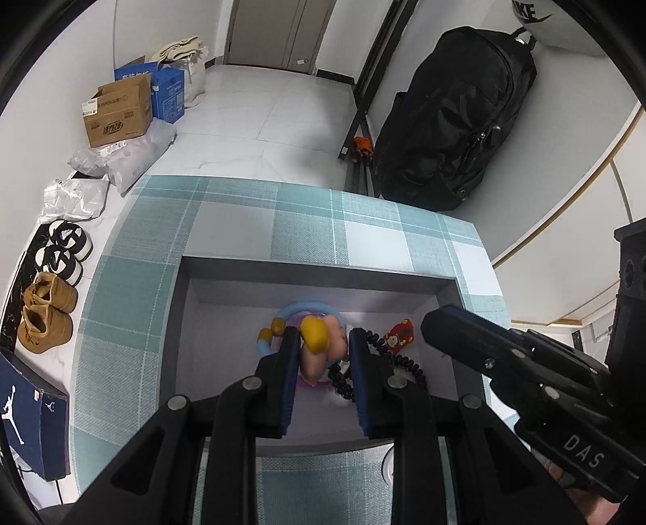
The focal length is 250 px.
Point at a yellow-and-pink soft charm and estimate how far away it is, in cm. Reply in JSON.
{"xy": [323, 343], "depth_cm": 10.3}
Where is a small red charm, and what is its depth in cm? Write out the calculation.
Pixel: (401, 336)
Endpoints: (392, 326), (408, 346)
Size in pixels = √((408 − 392)² + (346 − 326)²) = 26 px
Real size ≈ 2.0 cm
Depth = focal length × real size / size in pixels = 250 × 2.0 / 26 = 19.2 cm
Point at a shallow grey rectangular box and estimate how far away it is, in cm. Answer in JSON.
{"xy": [315, 275], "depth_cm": 14.6}
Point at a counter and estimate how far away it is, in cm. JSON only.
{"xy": [259, 226], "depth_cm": 21.8}
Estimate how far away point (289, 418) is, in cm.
7.2
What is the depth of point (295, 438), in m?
0.136
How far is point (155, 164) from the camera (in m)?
0.758
